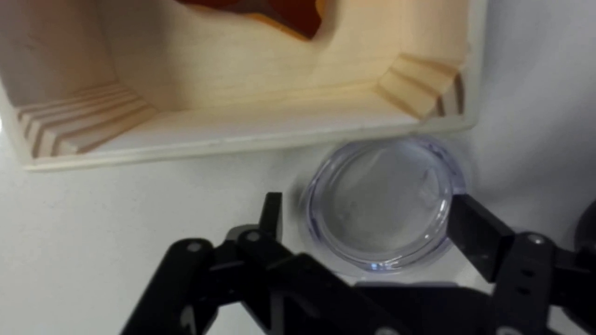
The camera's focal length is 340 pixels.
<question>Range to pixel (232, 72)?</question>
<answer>149 mm.</answer>
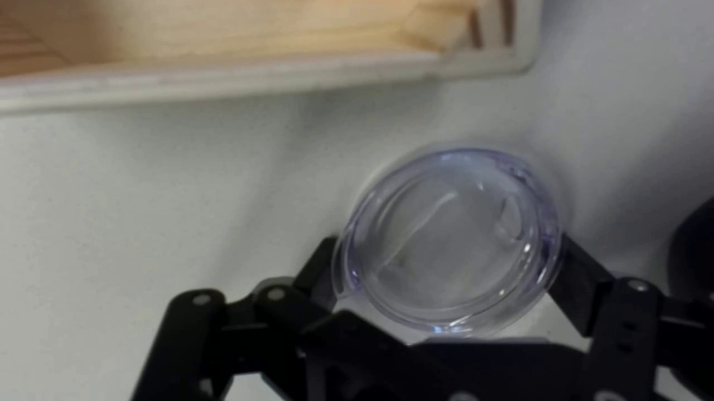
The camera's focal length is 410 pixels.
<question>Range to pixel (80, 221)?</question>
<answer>145 mm.</answer>
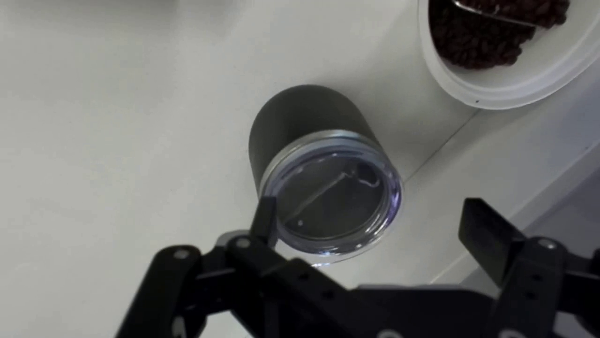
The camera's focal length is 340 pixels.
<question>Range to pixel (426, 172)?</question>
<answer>339 mm.</answer>
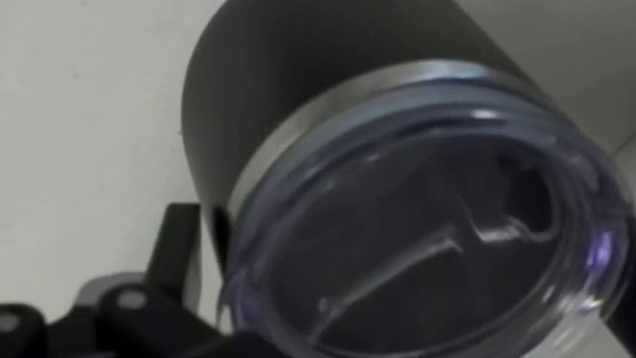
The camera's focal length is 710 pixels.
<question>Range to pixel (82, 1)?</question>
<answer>217 mm.</answer>
